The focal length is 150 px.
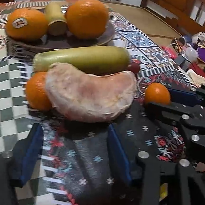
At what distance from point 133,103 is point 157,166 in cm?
10.1

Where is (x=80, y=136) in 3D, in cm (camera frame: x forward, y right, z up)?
(12.7, -1.9, -3.0)

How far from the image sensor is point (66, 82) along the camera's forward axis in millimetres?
109

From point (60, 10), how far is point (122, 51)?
0.148m

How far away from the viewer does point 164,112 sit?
5.43 inches

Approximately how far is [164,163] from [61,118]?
0.097m

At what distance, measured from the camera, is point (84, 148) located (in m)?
0.121

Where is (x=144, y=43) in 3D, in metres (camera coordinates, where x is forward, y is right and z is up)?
(0.285, 0.094, 0.121)

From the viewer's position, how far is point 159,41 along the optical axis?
824 millimetres

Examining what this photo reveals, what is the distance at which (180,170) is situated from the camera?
6.7cm

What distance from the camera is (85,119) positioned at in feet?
0.390

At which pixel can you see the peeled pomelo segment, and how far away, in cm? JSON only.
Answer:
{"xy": [91, 94], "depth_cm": 12.1}

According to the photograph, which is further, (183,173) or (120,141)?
(120,141)

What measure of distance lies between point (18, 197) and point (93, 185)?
2.31 inches

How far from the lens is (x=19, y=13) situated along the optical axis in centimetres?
14.3

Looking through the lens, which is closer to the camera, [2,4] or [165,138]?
[165,138]

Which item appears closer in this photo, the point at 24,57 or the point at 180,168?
the point at 180,168

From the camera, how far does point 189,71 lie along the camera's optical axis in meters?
0.528
